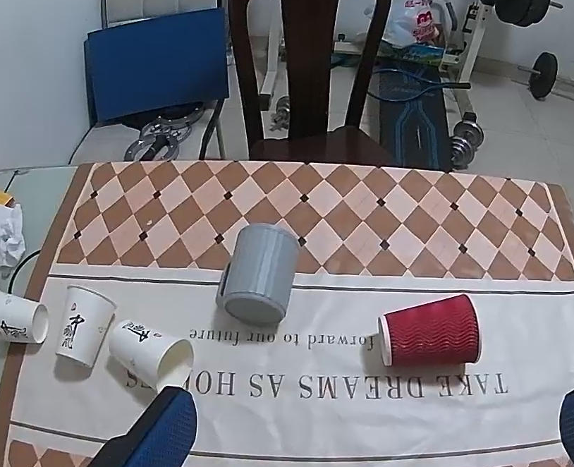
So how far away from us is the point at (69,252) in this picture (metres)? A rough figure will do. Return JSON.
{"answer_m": 0.62}

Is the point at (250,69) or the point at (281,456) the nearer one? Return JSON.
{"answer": "point at (281,456)"}

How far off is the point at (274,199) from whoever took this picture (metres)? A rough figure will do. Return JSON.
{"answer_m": 0.68}

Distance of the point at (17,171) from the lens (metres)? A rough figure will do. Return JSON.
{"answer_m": 0.75}

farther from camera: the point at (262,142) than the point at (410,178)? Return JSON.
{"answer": true}

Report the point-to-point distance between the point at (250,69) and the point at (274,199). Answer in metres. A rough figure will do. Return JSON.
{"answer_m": 0.57}

